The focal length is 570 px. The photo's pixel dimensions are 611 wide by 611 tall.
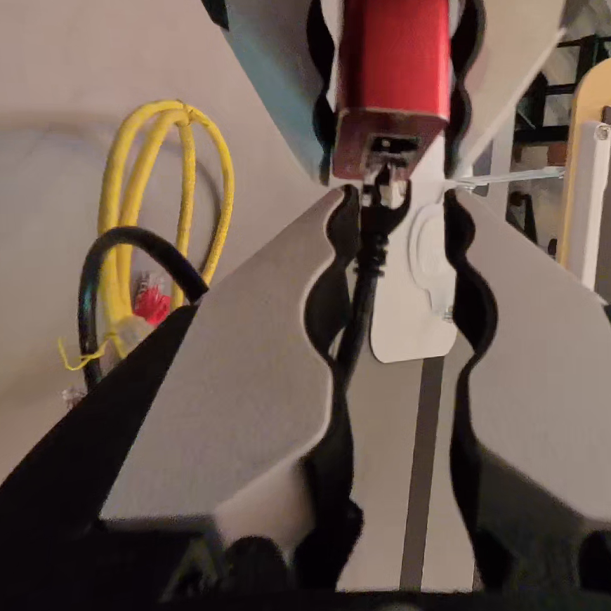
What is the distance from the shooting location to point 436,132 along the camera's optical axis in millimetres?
119

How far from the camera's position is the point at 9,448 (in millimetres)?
298

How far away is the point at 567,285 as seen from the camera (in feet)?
0.301

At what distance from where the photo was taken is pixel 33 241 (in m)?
0.290

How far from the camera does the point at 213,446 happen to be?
2.99 inches

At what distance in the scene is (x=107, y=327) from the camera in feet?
0.892

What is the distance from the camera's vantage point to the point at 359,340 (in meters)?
0.181

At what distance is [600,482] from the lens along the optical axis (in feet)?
0.210

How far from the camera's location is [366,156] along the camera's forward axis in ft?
0.450

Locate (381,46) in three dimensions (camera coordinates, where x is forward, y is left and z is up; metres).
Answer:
(0.112, -0.017, 0.055)
